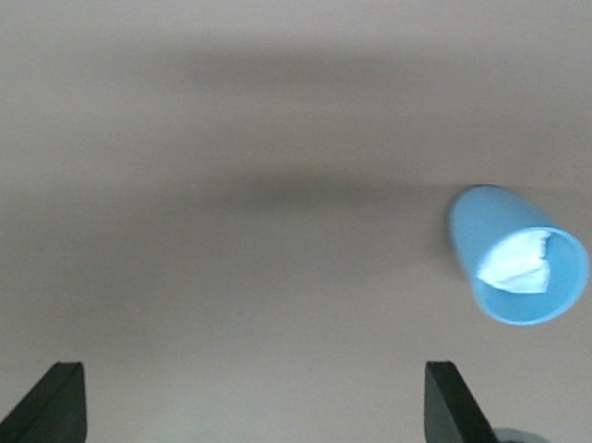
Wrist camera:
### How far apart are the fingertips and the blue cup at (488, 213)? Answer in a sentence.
The distance separating the blue cup at (488, 213) from the fingertips is 31.1 cm.

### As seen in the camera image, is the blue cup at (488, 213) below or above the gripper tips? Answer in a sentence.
The blue cup at (488, 213) appears above the gripper tips in the camera image.

